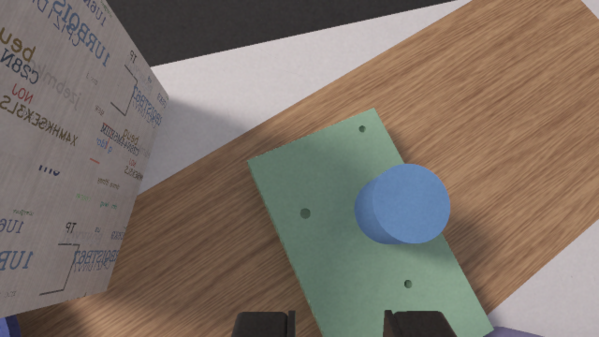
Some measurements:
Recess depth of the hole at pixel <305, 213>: 5 millimeters
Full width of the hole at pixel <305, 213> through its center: 7 millimeters
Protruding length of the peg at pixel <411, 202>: 40 millimeters
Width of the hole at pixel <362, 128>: 5 millimeters
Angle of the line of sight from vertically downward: 15 deg
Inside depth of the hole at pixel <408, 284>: 10 millimeters
